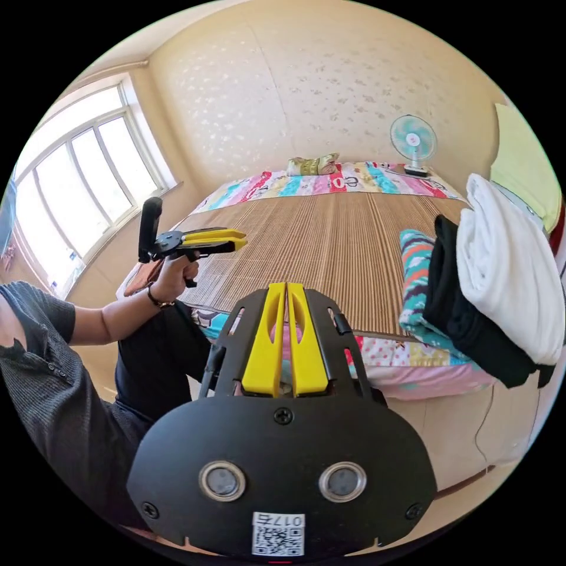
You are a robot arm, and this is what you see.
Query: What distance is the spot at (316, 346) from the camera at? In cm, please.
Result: 7.4 cm.
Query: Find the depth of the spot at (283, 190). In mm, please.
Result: 1004 mm.
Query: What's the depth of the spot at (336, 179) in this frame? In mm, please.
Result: 958 mm.
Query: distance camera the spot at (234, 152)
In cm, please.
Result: 130.5 cm.
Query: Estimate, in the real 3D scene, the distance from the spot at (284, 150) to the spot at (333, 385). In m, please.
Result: 1.739 m.
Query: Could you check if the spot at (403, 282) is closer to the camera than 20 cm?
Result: No.
